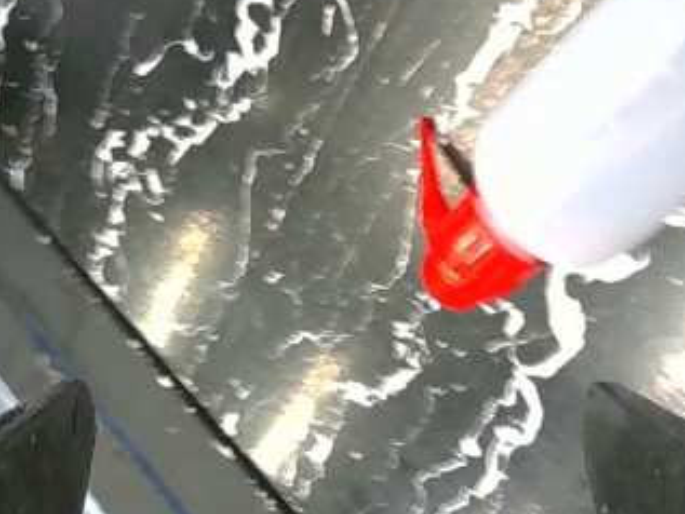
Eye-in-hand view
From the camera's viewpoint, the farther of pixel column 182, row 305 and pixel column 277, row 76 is pixel column 182, row 305.
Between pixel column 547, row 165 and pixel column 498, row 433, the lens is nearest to pixel column 547, row 165.
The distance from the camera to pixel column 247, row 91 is 36.5 cm.
